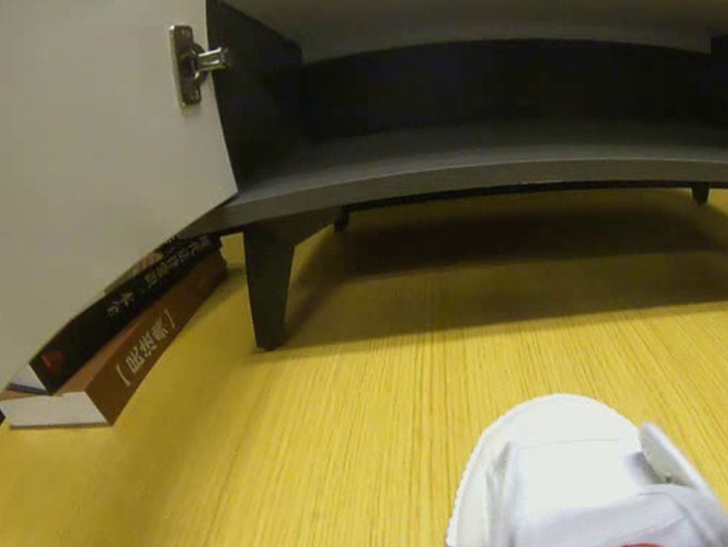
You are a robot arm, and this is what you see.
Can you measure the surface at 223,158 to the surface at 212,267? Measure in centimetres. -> Somewhere around 24.8 centimetres.
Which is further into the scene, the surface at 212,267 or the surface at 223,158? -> The surface at 212,267, I'd say.
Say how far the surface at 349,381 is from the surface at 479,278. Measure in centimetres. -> They're about 14.4 centimetres apart.
